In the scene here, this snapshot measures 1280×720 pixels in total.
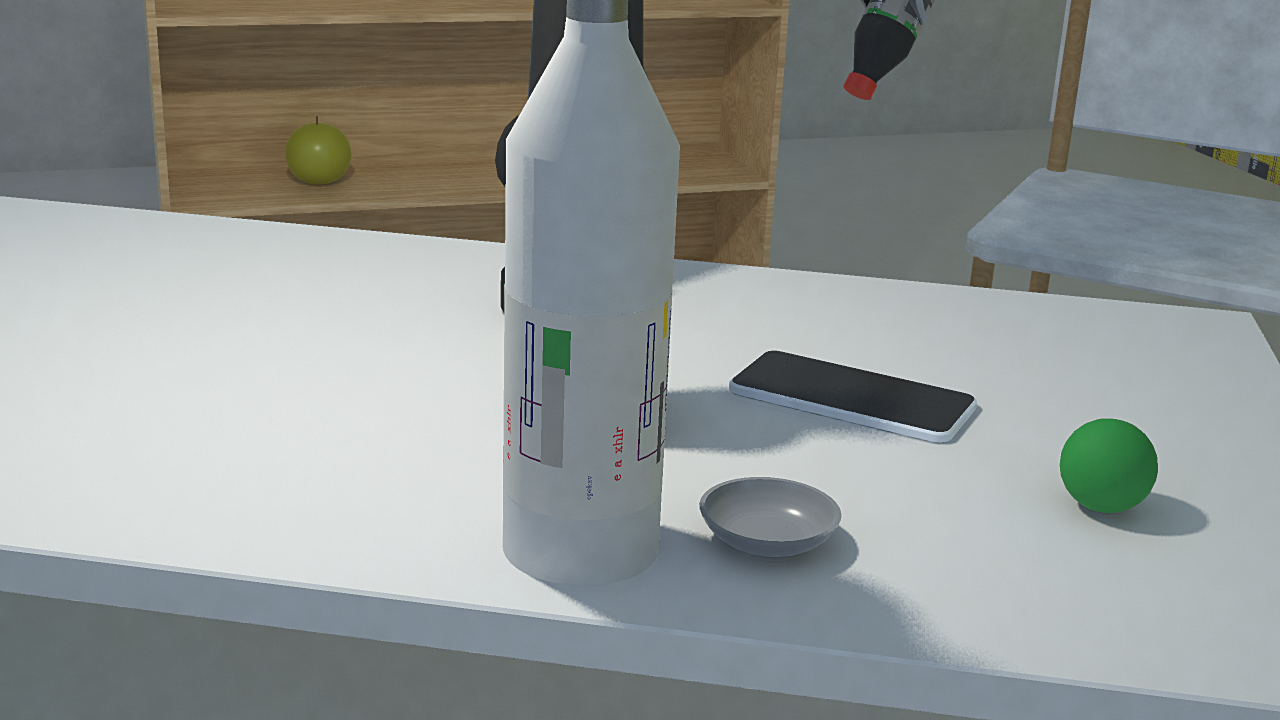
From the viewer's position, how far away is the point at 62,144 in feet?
12.010

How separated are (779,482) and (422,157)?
1325 millimetres

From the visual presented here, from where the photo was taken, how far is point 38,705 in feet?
5.682

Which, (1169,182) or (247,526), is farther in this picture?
(1169,182)

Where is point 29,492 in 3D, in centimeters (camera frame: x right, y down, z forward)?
(-35.6, 7.7, 90.5)

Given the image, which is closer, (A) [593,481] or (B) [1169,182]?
(A) [593,481]

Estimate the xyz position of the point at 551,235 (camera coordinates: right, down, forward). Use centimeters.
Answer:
(-4.3, -6.1, 76.2)

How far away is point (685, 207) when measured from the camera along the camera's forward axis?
7.505 feet

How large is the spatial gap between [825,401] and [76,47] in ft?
9.862

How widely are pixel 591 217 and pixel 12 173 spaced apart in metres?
3.249

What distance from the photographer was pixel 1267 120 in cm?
212.3

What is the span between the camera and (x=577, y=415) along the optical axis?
795 millimetres

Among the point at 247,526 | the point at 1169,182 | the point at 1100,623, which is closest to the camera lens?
the point at 1100,623

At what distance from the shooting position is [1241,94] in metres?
2.127

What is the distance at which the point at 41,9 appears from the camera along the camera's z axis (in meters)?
3.536

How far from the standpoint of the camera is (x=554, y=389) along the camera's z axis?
0.792 m

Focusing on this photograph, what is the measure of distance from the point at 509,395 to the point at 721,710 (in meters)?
1.046
